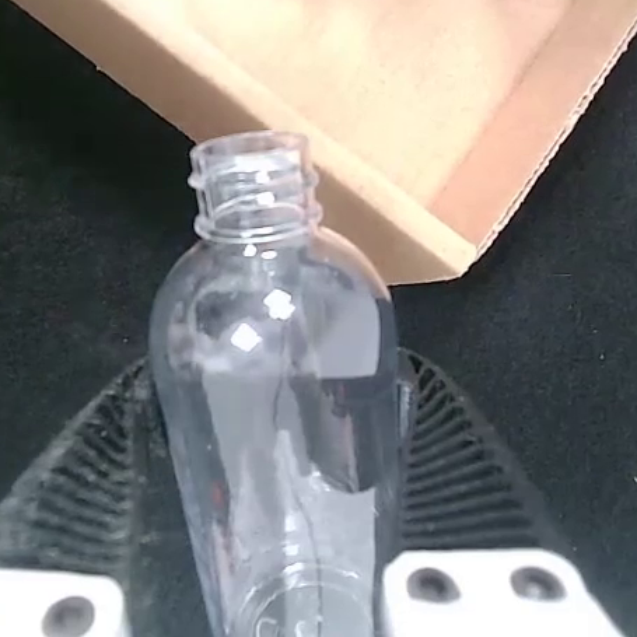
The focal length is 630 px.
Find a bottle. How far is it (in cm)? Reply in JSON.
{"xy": [273, 332], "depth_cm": 10.3}
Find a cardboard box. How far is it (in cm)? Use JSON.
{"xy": [434, 83], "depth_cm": 19.7}
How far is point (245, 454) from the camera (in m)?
0.107
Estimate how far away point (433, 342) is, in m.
0.193
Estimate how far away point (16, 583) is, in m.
0.077
